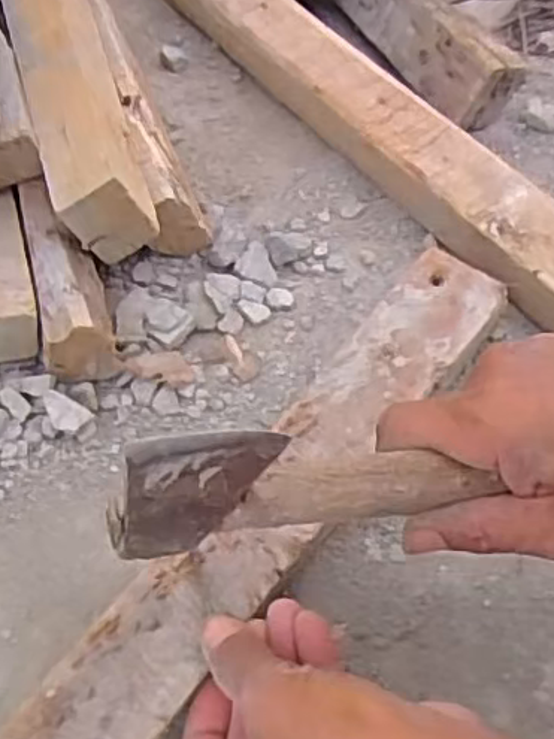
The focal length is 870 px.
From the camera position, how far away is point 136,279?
50.4 centimetres

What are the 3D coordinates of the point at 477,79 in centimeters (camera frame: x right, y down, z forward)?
(12.9, -18.8, 56.5)

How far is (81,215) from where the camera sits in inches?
16.85

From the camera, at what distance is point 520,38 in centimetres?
67.0

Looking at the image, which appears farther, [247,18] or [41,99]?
[247,18]

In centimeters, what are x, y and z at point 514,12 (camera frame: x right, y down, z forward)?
(18.6, -28.1, 68.4)

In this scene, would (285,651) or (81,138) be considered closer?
(285,651)

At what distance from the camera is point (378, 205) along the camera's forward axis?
56.3 centimetres

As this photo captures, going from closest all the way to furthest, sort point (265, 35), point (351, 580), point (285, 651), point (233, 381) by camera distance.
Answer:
point (285, 651) → point (351, 580) → point (233, 381) → point (265, 35)

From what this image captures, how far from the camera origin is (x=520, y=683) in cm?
40.6

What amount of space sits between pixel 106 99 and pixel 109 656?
29.4 centimetres

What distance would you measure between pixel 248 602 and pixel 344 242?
0.813ft

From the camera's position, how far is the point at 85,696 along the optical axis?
0.35 metres

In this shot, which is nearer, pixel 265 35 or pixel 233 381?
pixel 233 381

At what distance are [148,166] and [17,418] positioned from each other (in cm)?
15.8

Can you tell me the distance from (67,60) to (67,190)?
0.08 m

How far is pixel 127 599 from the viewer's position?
1.224 feet

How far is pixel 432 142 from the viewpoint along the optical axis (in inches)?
21.45

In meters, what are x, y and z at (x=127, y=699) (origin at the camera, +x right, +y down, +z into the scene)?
(-0.060, 0.132, 0.350)

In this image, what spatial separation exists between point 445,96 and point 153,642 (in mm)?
414

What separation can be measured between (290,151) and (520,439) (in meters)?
0.34

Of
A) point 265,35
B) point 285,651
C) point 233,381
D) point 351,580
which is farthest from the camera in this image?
point 265,35

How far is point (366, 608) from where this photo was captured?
1.363 feet
